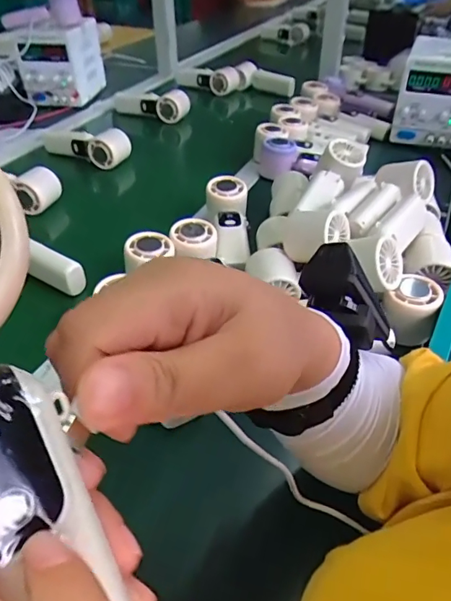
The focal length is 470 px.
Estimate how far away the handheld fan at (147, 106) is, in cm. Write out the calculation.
Opposite edges: (115, 109), (190, 103)
Real size ≈ 17.2 cm
Size in the image = sqrt((190 - 115)^2 + (109 - 103)^2) = 75 px
Distance = focal length * real size / size in the image = 470 * 17.2 / 75 = 107.8 cm
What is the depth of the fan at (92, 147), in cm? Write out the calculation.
Opposite edges: (46, 150), (131, 146)
Real size ≈ 15.8 cm
Size in the image = sqrt((131 - 46)^2 + (150 - 146)^2) = 85 px
Distance = focal length * real size / size in the image = 470 * 15.8 / 85 = 87.4 cm
